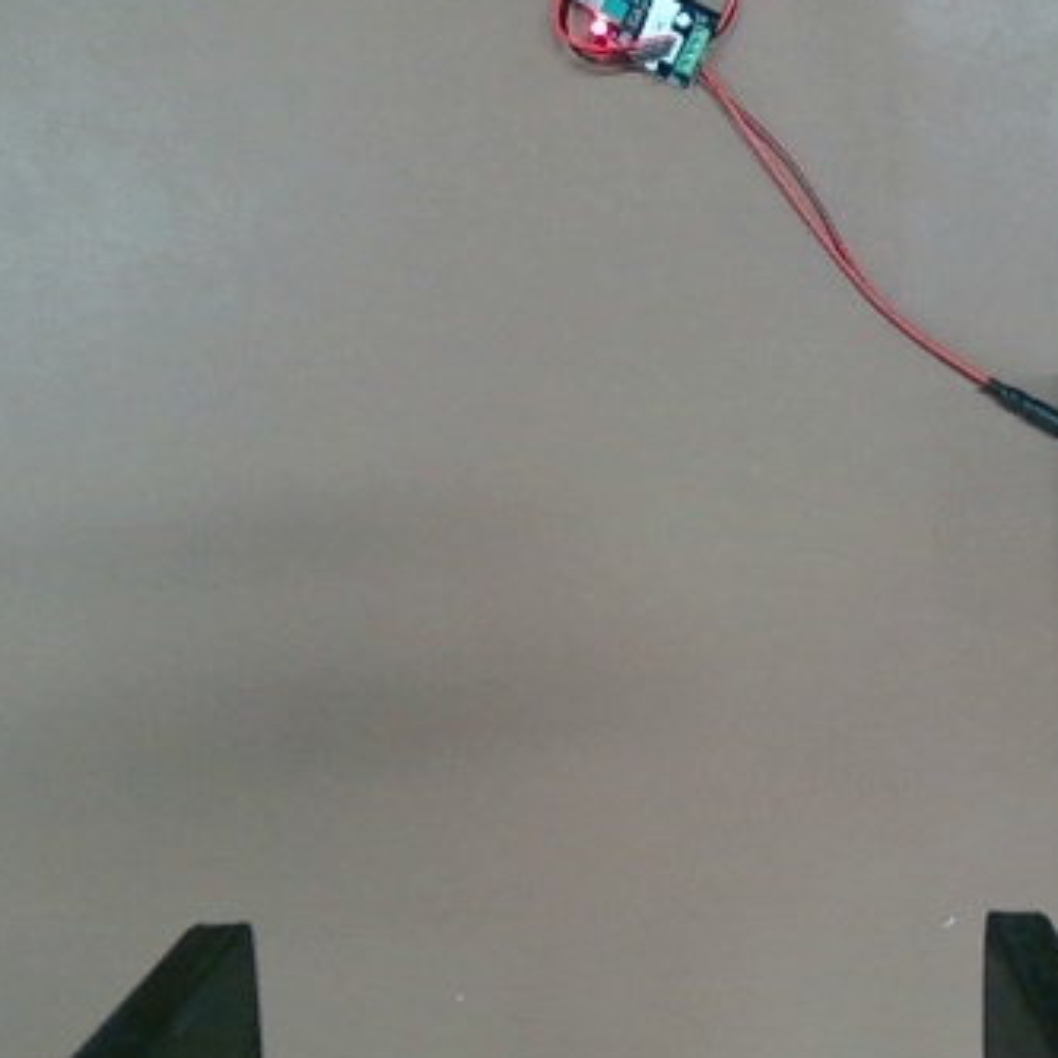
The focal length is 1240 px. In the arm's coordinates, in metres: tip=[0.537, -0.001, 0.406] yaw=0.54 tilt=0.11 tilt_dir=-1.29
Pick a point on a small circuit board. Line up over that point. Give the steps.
Small circuit board: pixel (671, 30)
Going straight down, the gripper lands at: (708, 446)
Gap right in the image ≈ -0.012 m
Gap up in the image ≈ 0.182 m
Image right, in the arm's axes = (cos(yaw), sin(yaw)) = (cos(0.54), sin(0.54)) = (0.858, 0.514)
Image up, in the arm's axes = (-sin(yaw), cos(yaw)) = (-0.514, 0.858)
Move = gap right * image right + gap up * image up = -0.012 * (0.858, 0.514) + 0.182 * (-0.514, 0.858) = (-0.104, 0.150) m
New position = tip + move = (0.537, -0.001) + (-0.104, 0.150) = (0.433, 0.149) m
Distance to move = sqrt((-0.104)^2 + 0.150^2) = 0.183 m
Lined up already (within 0.02 m)? 0.183 >= 0.02, so no
